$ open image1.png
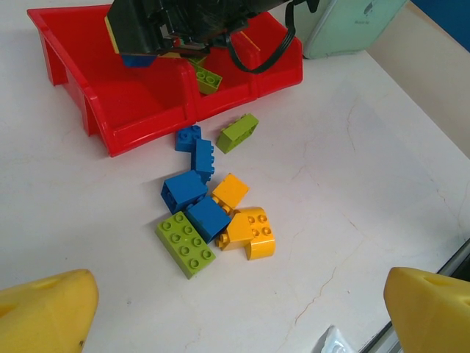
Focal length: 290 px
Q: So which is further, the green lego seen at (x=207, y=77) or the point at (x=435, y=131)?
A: When the green lego seen at (x=207, y=77) and the point at (x=435, y=131) are compared by camera distance, the farther is the point at (x=435, y=131).
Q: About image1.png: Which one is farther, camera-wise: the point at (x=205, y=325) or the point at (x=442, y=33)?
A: As for the point at (x=205, y=325) and the point at (x=442, y=33), the farther away is the point at (x=442, y=33).
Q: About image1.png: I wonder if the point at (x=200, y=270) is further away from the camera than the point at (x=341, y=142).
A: No
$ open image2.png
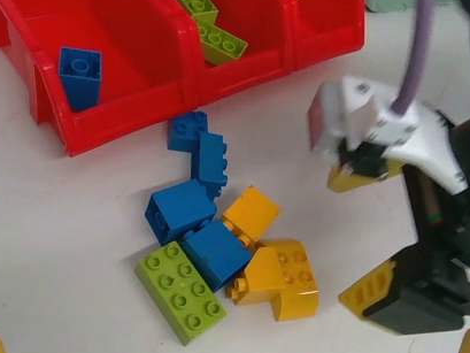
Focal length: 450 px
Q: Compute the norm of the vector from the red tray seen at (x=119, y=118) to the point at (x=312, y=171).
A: The distance from the red tray seen at (x=119, y=118) to the point at (x=312, y=171) is 0.185 m.
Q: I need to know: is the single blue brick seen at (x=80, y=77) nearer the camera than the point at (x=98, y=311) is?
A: No
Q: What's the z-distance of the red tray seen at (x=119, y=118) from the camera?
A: The camera sees the red tray seen at (x=119, y=118) at a depth of 0.341 m.
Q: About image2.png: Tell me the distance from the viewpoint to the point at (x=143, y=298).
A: The depth of the point at (x=143, y=298) is 0.309 m.
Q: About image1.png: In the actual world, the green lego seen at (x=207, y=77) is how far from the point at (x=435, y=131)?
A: Taking depth into account, the green lego seen at (x=207, y=77) and the point at (x=435, y=131) are 0.544 m apart.
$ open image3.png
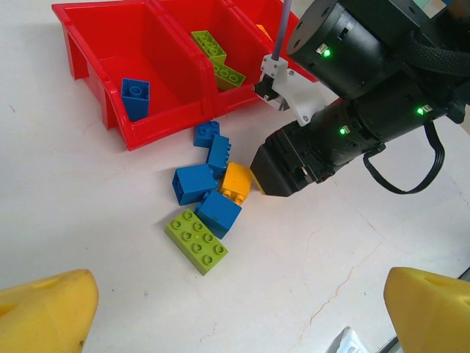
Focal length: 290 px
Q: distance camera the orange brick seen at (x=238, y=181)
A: The distance from the camera to the orange brick seen at (x=238, y=181) is 0.335 m.
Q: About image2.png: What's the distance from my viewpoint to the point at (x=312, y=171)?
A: The z-distance from the camera to the point at (x=312, y=171) is 0.426 m.
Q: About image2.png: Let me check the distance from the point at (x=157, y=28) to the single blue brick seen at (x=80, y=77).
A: The distance of the point at (x=157, y=28) from the single blue brick seen at (x=80, y=77) is about 0.078 m.
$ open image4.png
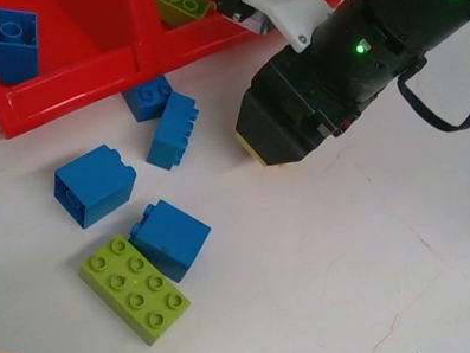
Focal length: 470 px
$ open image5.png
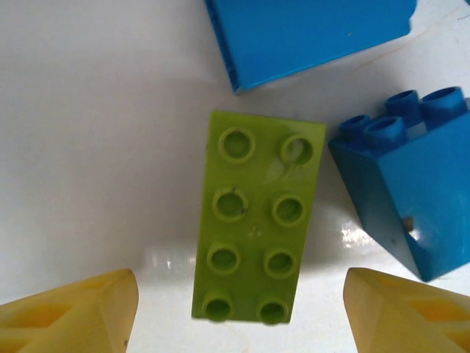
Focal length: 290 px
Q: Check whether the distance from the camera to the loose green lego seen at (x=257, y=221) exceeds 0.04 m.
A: Yes
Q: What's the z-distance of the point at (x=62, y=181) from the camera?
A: The point at (x=62, y=181) is at a depth of 0.096 m.
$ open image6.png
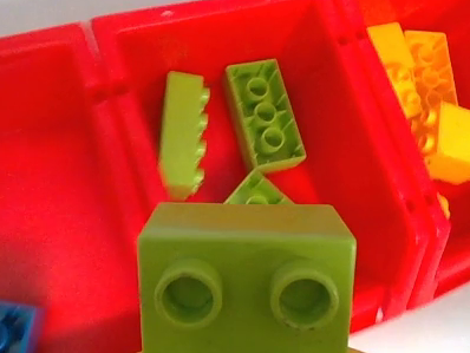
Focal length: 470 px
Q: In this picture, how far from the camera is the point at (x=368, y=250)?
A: The distance from the camera to the point at (x=368, y=250) is 0.248 m.
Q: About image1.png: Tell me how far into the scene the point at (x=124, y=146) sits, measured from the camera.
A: The point at (x=124, y=146) sits 0.320 m from the camera.
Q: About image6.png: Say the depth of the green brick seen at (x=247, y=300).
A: Looking through the camera, the green brick seen at (x=247, y=300) is about 0.068 m away.
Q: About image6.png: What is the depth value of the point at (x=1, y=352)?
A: The camera is separated from the point at (x=1, y=352) by 0.197 m.
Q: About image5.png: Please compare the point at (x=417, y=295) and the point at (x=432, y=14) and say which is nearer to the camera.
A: Of the point at (x=417, y=295) and the point at (x=432, y=14), the one in front from the camera's view is the point at (x=417, y=295).
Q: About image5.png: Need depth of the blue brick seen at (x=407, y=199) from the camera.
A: The blue brick seen at (x=407, y=199) appears at a camera distance of 0.072 m.
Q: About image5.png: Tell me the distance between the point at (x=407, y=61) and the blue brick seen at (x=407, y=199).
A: A string stretched from the point at (x=407, y=61) to the blue brick seen at (x=407, y=199) would measure 0.051 m.
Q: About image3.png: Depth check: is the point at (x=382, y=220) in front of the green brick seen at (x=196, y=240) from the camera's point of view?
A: No
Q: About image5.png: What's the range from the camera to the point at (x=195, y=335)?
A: The point at (x=195, y=335) has a depth from the camera of 0.114 m.
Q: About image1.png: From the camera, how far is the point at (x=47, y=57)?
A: The point at (x=47, y=57) sits 0.331 m from the camera.
